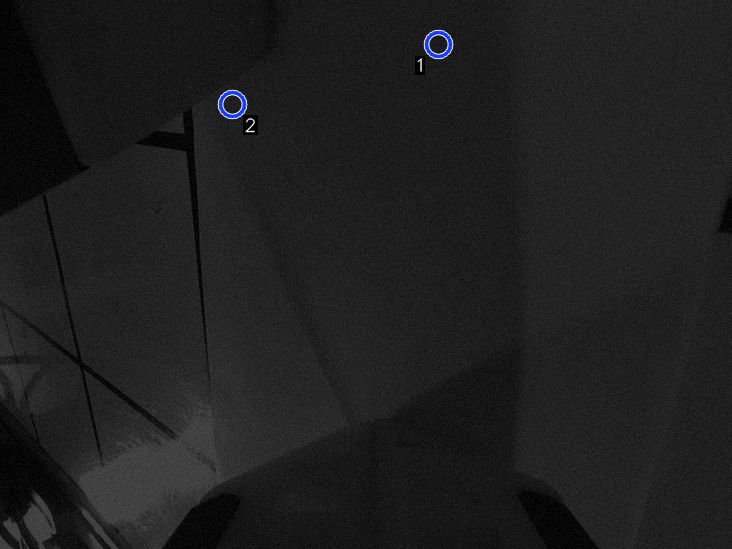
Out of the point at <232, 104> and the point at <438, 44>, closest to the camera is the point at <438, 44>.
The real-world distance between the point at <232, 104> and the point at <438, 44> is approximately 0.05 m.
